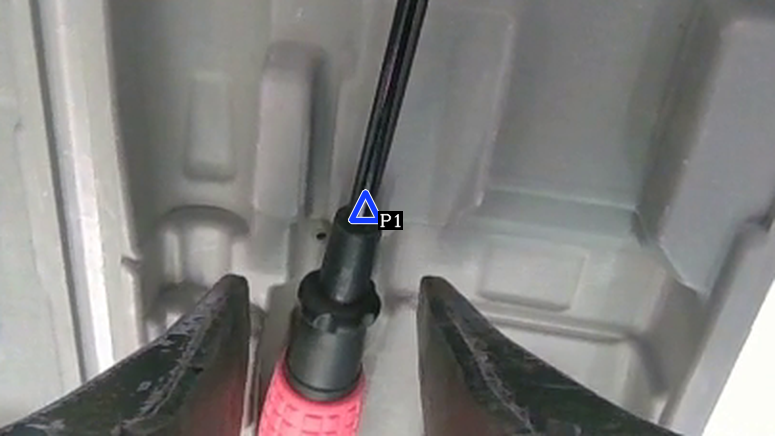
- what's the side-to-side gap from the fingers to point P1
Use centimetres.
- right 0.6 centimetres
